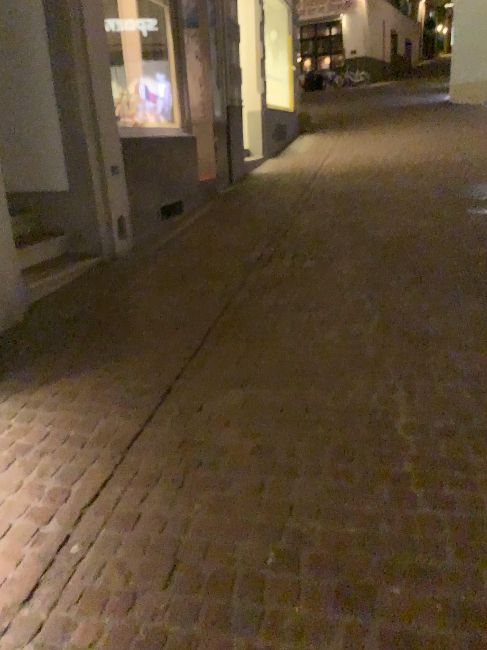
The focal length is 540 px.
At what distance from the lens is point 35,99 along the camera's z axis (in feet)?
13.8

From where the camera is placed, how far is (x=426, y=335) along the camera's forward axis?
9.84 ft

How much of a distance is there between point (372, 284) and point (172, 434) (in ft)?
6.63

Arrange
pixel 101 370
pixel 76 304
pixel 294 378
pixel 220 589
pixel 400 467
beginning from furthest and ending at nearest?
pixel 76 304 > pixel 101 370 > pixel 294 378 > pixel 400 467 > pixel 220 589

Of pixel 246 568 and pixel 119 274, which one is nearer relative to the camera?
pixel 246 568

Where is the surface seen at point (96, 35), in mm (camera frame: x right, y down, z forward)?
(-1108, -2139, 4125)

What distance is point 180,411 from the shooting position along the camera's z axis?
2.49 m

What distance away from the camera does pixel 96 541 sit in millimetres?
1803

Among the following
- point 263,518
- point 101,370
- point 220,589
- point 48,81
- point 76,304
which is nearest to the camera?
point 220,589

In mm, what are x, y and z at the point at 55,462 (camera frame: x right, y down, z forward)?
(-755, 583, 2199)

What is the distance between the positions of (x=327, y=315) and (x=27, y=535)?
2094mm

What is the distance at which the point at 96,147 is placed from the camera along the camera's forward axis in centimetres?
430

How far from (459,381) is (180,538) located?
148 centimetres

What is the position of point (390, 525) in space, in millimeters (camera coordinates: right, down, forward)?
(477, 668, 1750)

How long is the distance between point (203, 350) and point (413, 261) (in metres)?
1.97

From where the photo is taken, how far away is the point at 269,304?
3.57 meters

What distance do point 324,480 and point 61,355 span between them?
1.73 meters

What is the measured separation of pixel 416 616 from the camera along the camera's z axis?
1449 millimetres

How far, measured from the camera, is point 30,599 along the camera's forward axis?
1.62m

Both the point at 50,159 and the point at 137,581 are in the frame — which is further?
the point at 50,159

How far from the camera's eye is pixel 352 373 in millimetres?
2664

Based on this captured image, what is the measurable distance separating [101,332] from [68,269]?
1.18m

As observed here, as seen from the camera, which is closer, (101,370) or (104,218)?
(101,370)
